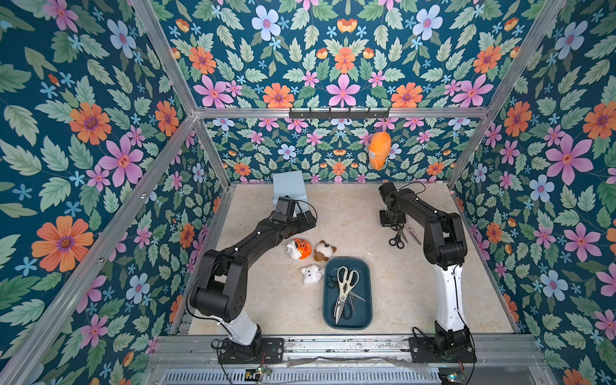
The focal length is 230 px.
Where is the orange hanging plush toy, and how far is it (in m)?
(380, 143), 0.985 m
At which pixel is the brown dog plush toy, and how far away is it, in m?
(323, 251), 0.942 m
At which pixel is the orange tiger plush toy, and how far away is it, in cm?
(299, 249), 92.6 cm
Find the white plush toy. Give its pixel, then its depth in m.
(312, 274), 0.879 m
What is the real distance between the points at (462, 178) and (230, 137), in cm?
113.1
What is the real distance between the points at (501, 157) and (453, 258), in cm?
56.4
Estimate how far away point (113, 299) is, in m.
0.627
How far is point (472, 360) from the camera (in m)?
0.731
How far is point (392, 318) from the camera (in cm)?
82.0
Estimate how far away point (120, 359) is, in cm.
64.7
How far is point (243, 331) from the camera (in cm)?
59.7
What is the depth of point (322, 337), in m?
0.788
